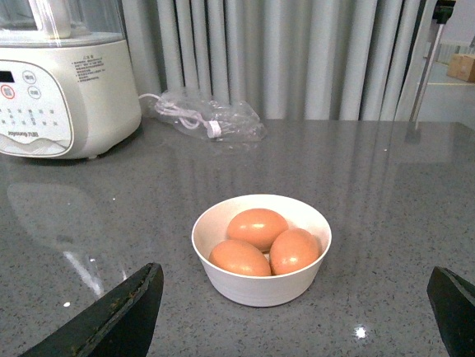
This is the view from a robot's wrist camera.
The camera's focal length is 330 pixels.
Query: need width of the white bowl at (245, 290)
In centimeters, please. A rough figure will do.
Result: 11 cm.
Query: Quick one: the plain brown egg at (239, 257) or the white kitchen machine at (70, 100), which is farther out from the camera?
Result: The white kitchen machine.
Query: What depth does the camera see the white bowl at (245, 290) at? In centimeters, please. A rough figure will do.
Result: 25 cm.
